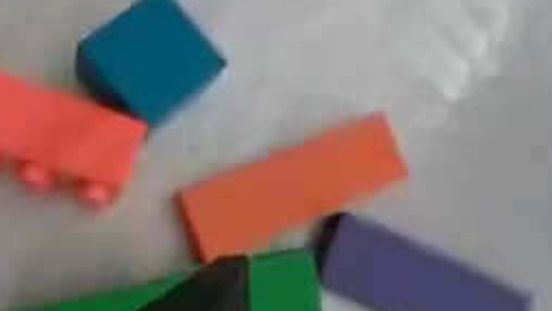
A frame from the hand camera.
Prompt: If a spotlight sweeping sideways lit the purple bar at <431, 285> first and then the orange bar at <290, 185>, which way was it moving, left or right?
Response: left

Prompt: Using only one horizontal arrow key, which one, left or right, walks a crosshair from the long red bar at <3, 118> onto the short blue block at <148, 57>?
Response: right

Prompt: Would denying that the orange bar at <290, 185> is to the left of the purple bar at <431, 285> be a mistake?
Response: yes

Prompt: After rotating the image 360 degrees, does the short blue block at <148, 57> appear to the left of the long red bar at <3, 118>?
Response: no

